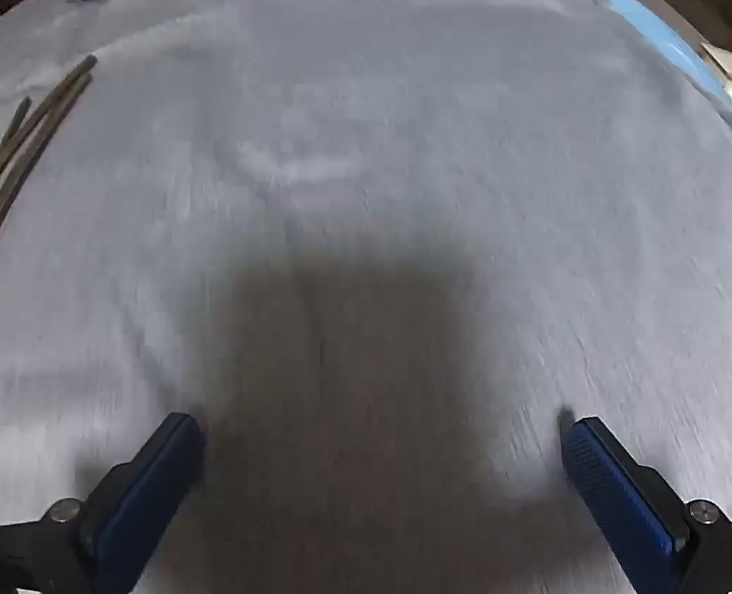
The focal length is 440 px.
Depth comparison between the spot at (564, 421) and the spot at (202, 10): which is farther?
(A) the spot at (564, 421)
(B) the spot at (202, 10)
(B) the spot at (202, 10)
Not the pixel distance, the real one: how far is the spot at (487, 235) from the spot at (202, 10)?
(A) 396 mm
(B) 209 mm
(C) 750 mm
(D) 110 mm
(B) 209 mm
Give an estimate of the distance between the spot at (552, 16) and the spot at (165, 419).
(A) 444 mm
(B) 244 mm
(B) 244 mm
